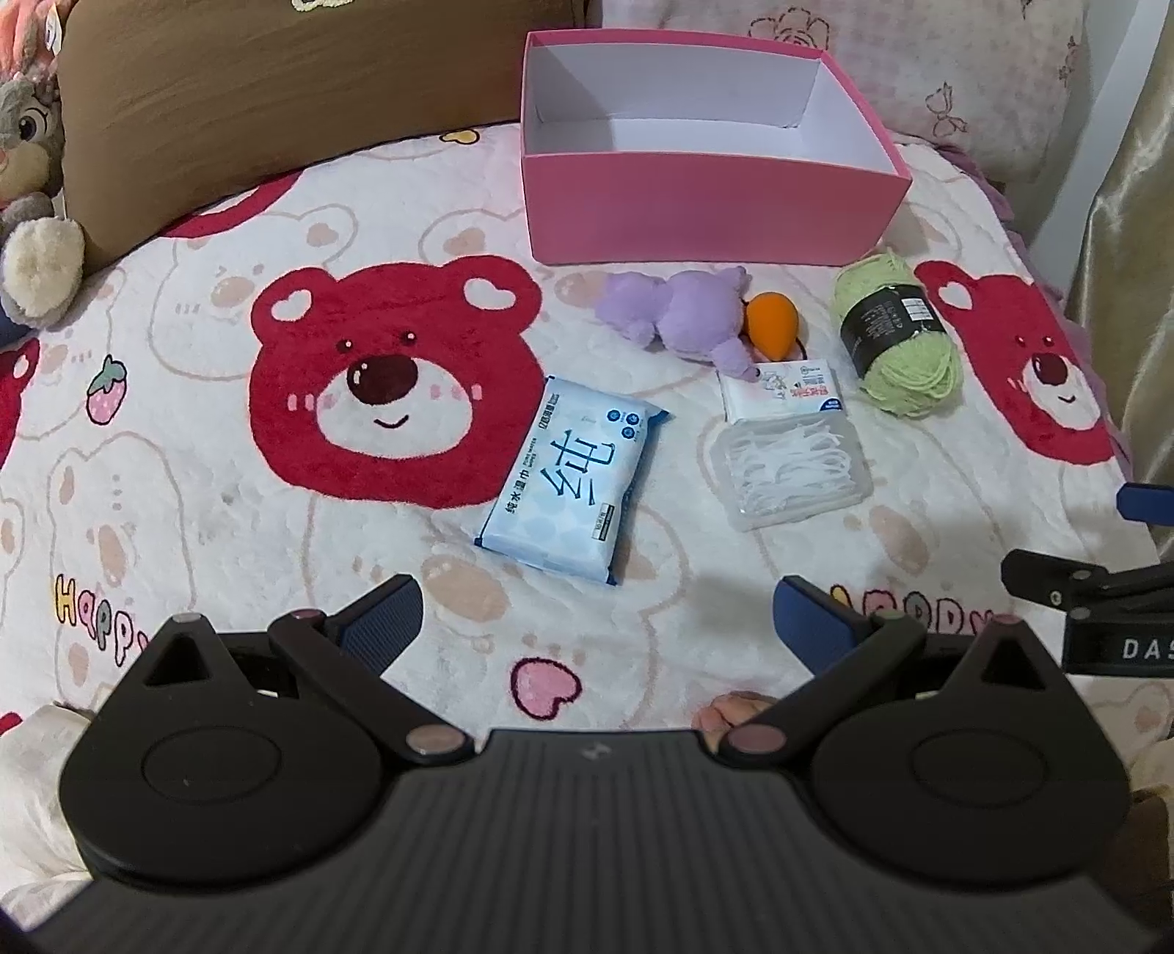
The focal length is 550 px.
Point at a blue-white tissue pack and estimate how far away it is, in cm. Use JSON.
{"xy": [556, 514], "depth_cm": 30.9}
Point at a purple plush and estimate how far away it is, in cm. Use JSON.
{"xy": [695, 312], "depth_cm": 35.0}
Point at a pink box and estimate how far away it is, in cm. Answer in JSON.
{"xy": [797, 147], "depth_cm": 43.9}
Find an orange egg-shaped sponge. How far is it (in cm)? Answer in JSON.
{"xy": [772, 316], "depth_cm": 34.9}
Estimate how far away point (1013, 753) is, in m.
0.04
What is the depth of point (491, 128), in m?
0.45
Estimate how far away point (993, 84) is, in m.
0.45
